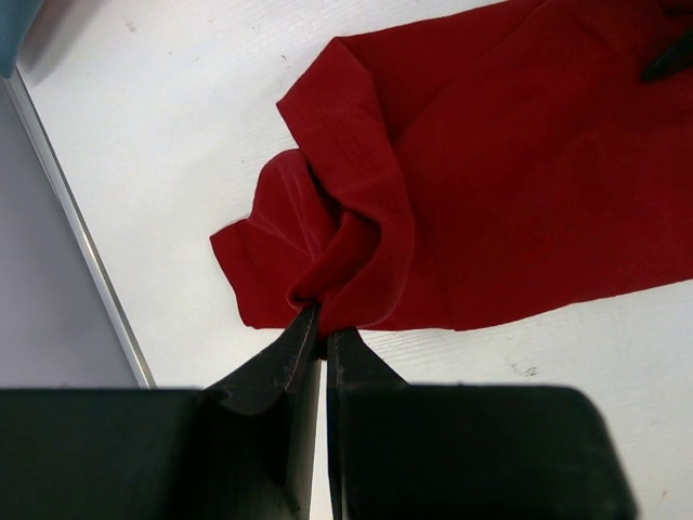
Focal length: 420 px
Report the depth difference of the point at 129,219 with respect to the point at 430,419. Use a full sentence.
Answer: In this image, the point at 129,219 is behind the point at 430,419 by roughly 290 mm.
Straight-line distance, the point at 547,191 to the point at 129,219? Use a full sentence.
Answer: From the point at 547,191 to the point at 129,219 it is 293 mm.
So how far away from us is the point at 59,371 in this picture? Use a full sentence.
Answer: Measured from the camera, the point at 59,371 is 343 mm away.
Could you check which is nearer to the camera, the point at 454,218 or the point at 87,335? Use a full sentence.
Answer: In this photo, of the point at 454,218 and the point at 87,335, the one closer to the camera is the point at 454,218.
Estimate depth: the point at 547,191. Use a full sentence.
Answer: From the viewpoint of this photo, the point at 547,191 is 240 mm away.
Tell me the distance between the camera and the point at 364,113. Use a full sentence.
Answer: The point at 364,113 has a depth from the camera of 242 mm.
Let me check the distance from the point at 430,419 to the point at 59,371. Use a full sentence.
Answer: Measured in 3D, the distance from the point at 430,419 to the point at 59,371 is 398 mm.
